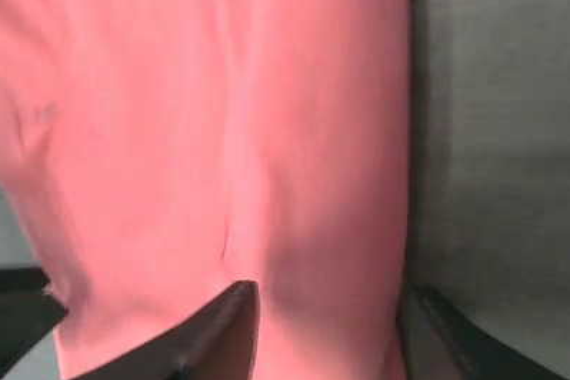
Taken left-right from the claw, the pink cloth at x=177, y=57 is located 2 in to the left.
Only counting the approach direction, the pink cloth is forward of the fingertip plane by 3 in.
